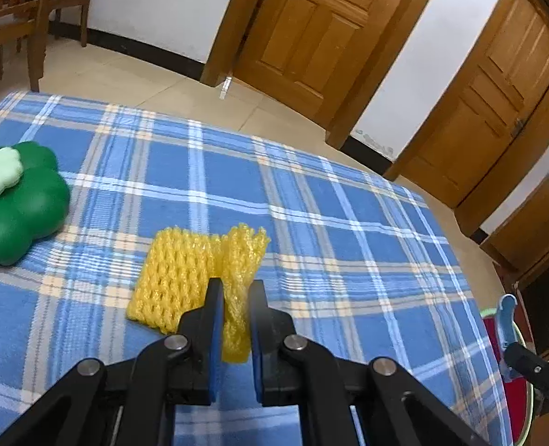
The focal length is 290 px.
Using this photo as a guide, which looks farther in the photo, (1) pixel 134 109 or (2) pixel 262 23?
(2) pixel 262 23

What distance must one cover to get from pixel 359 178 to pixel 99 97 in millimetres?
1364

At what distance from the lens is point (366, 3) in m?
1.314

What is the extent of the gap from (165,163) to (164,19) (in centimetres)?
178.2

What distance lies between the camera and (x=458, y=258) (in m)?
1.644

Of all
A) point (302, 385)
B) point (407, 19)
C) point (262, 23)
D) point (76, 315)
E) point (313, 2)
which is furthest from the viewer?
point (262, 23)

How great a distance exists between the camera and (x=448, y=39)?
3.779 ft

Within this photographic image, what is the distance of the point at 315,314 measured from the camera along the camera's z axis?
187 millimetres

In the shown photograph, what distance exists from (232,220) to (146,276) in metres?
0.089

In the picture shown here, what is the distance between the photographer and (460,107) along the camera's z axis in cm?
158.8

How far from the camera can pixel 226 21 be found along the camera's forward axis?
53.22 inches

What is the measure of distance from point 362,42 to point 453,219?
5.028 ft

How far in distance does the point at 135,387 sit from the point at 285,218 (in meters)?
0.194

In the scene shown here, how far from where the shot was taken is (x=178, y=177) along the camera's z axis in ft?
0.700

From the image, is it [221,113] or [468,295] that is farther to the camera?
[221,113]

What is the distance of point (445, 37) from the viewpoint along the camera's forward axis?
3.771 ft

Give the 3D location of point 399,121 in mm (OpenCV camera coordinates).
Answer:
(783, -605, 1567)

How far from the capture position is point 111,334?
4.76 inches

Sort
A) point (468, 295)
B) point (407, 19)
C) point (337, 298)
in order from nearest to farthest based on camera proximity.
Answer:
point (337, 298) < point (468, 295) < point (407, 19)

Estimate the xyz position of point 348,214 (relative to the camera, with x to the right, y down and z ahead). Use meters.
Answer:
(0.074, -0.008, 0.283)

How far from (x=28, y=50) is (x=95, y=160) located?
4.451ft

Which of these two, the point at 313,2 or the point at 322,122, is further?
the point at 322,122

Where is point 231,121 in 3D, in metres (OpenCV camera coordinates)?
(-0.221, -0.536, 1.443)
